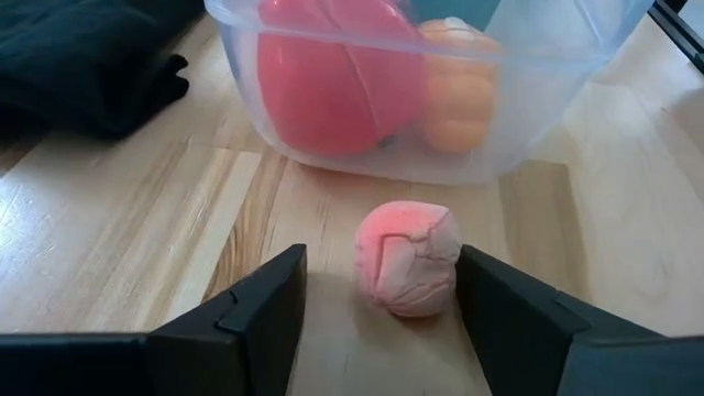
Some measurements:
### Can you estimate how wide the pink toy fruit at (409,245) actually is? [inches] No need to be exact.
My estimate is 1 inch.

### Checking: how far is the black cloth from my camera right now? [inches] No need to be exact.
It's about 5 inches away.

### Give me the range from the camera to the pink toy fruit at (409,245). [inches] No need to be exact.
The pink toy fruit at (409,245) sits about 3 inches away.

